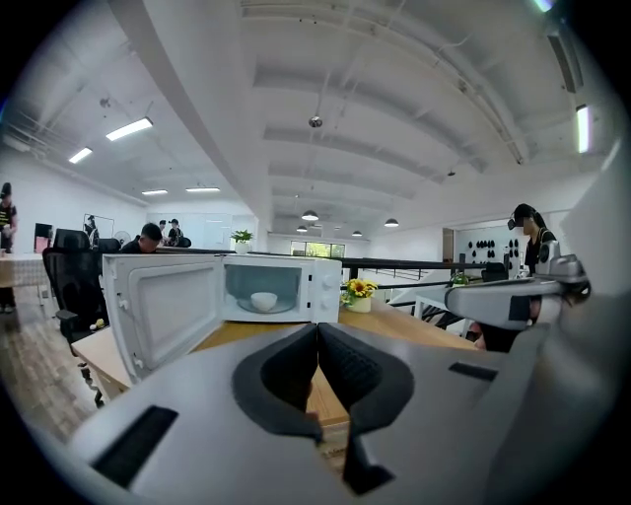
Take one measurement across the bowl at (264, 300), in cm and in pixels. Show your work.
Real size ≈ 9.6 cm
Opposite edges: (250, 302), (276, 302)
Size in the image = 276 − 250 = 26 px
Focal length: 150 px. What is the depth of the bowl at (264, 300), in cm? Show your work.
Distance from the camera = focal length × real size / size in the image = 150 × 9.6 / 26 = 55.4 cm
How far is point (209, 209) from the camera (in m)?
4.60
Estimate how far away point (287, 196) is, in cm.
546.8
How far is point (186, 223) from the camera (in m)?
4.41
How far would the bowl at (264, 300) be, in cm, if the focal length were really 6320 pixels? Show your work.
Distance from the camera = focal length × real size / size in the image = 6320 × 9.6 / 26 = 2333.5 cm
